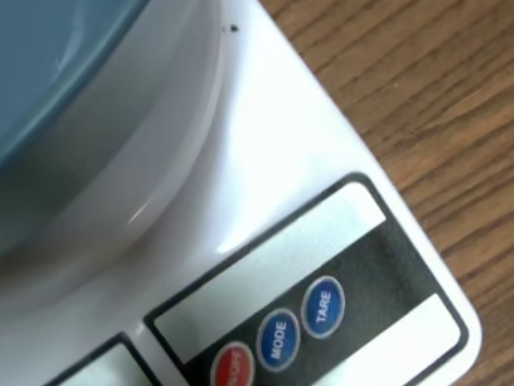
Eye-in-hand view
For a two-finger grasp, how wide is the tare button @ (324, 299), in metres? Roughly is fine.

Around 0.01 m across.

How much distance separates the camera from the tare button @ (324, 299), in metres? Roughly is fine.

The camera is 0.13 m from the tare button @ (324, 299).

